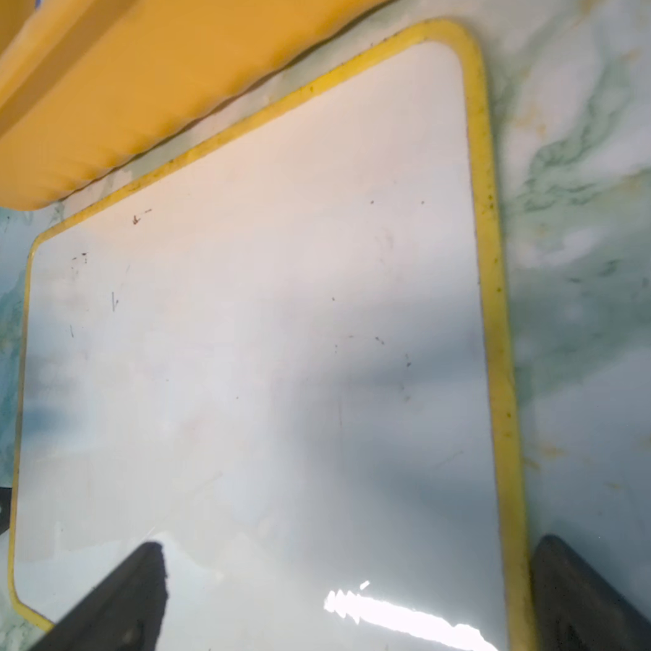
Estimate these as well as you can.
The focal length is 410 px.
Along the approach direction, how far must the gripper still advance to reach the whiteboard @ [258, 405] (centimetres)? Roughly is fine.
6

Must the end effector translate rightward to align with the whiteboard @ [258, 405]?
no

